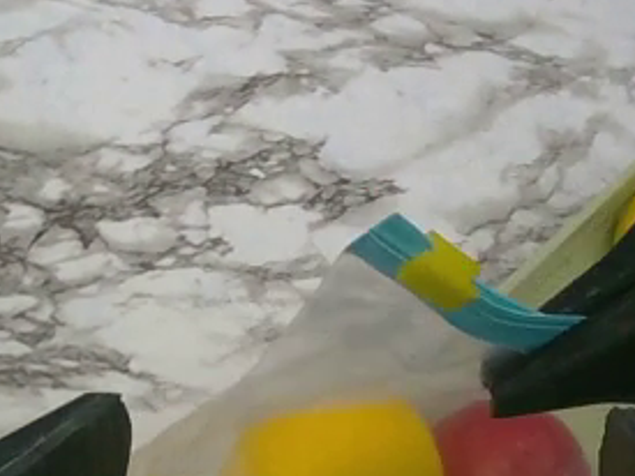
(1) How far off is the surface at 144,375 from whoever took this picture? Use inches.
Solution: Around 17.1 in.
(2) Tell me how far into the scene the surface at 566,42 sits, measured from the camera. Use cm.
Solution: Around 69.8 cm.
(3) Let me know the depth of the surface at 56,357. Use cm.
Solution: Around 42.7 cm.
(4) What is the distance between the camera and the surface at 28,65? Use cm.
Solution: Around 52.3 cm.
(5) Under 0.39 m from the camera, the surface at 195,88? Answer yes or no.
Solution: No.
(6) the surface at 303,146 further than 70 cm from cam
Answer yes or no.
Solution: No.
